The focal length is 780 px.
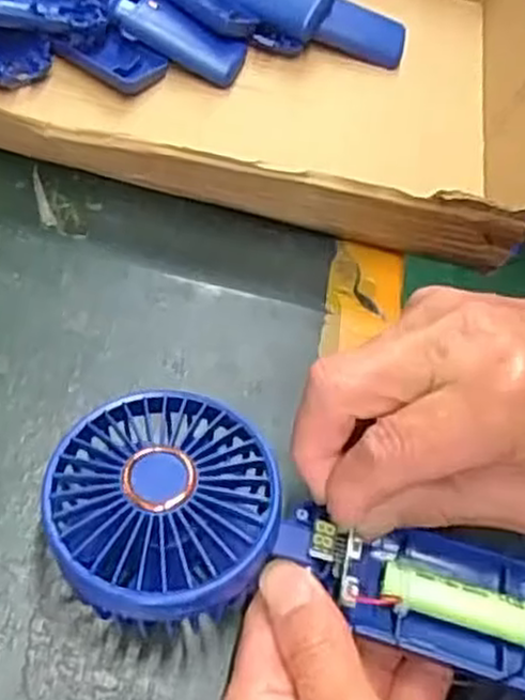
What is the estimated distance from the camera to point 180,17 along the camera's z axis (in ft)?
1.577

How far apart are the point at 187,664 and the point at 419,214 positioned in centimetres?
23.8

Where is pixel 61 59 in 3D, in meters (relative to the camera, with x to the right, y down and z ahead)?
(-0.125, -0.183, 0.463)

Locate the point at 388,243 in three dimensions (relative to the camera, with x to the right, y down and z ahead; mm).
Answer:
(67, -60, 437)

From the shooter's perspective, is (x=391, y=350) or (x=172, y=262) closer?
(x=391, y=350)

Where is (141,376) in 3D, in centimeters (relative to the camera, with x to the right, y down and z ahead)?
(-5.7, 1.2, 37.1)

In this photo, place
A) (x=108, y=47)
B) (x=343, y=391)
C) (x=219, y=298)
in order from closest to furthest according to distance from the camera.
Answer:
(x=343, y=391) → (x=219, y=298) → (x=108, y=47)

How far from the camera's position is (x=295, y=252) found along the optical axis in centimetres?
43.7

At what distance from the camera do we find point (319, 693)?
25.4 cm

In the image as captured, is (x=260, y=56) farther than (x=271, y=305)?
Yes

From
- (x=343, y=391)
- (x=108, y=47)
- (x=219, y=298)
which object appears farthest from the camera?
(x=108, y=47)

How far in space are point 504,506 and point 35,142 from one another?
0.278 m

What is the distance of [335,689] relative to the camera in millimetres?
254

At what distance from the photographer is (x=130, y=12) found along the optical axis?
0.474m

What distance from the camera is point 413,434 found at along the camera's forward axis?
0.884ft

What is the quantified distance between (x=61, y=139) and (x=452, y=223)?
0.676ft

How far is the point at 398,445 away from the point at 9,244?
22.8 cm

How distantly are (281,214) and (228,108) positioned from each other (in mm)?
116

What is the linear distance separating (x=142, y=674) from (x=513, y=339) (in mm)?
182

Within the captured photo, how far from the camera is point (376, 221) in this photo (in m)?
0.421

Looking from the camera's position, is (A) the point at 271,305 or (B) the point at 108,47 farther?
(B) the point at 108,47

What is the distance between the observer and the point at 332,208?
41.7 centimetres

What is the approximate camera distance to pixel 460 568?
311 millimetres
